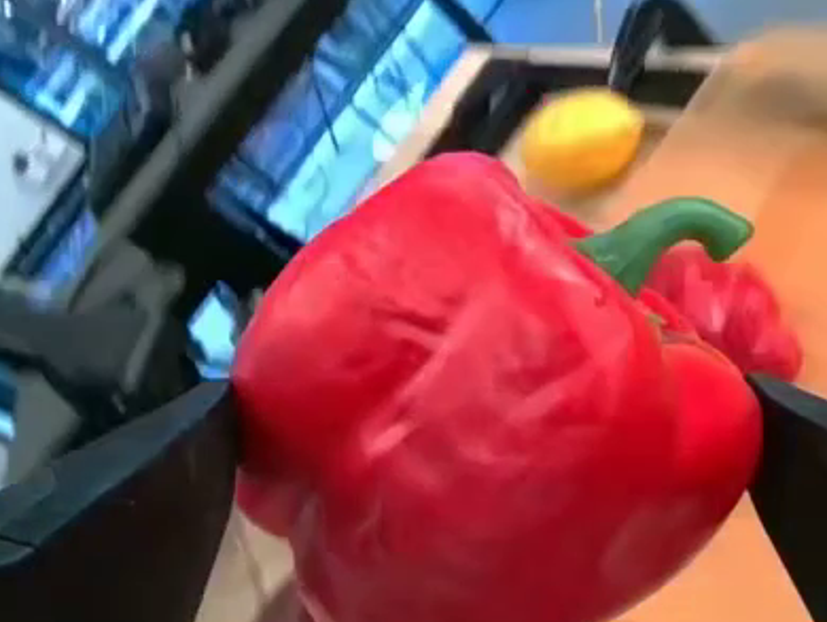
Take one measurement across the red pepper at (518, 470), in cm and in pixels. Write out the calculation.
Real size: about 7.0 cm
Edge pixels: (237, 352), (701, 547)
Apparent size = sqrt((701 - 237)^2 + (547 - 352)^2) = 503 px
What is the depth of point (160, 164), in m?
0.783
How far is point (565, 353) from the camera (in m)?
0.085
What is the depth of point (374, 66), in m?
3.196
